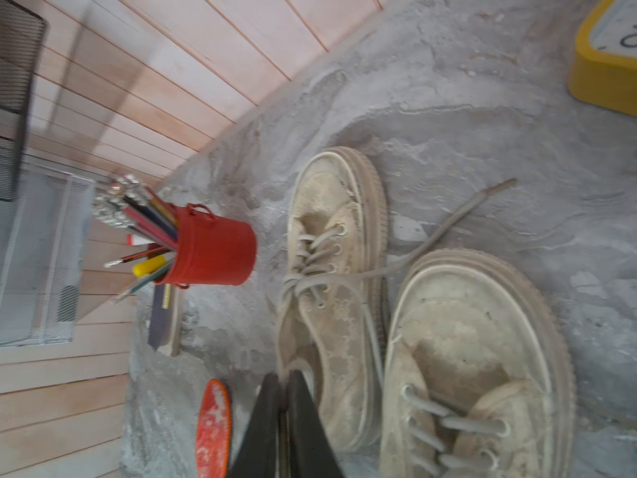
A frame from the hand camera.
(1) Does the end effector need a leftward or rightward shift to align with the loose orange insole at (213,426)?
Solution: I'm going with left.
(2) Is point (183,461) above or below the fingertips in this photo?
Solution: Point (183,461) appears below the fingertips in the photo.
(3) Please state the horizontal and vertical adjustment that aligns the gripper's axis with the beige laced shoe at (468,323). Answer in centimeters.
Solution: The in-plane displacement from the gripper axis to the beige laced shoe at (468,323) amounts to 11.2 centimeters right and 3.1 centimeters down.
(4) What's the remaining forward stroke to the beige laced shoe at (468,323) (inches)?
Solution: It's 2.5 inches.
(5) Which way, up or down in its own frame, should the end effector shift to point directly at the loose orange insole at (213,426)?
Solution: In gripper coordinates, pointing straight at the loose orange insole at (213,426) requires the gripper to move down.
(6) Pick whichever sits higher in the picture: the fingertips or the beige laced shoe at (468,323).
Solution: The beige laced shoe at (468,323) is higher in the picture.
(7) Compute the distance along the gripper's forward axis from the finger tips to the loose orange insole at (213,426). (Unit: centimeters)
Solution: About 16.6 centimeters along the axis.
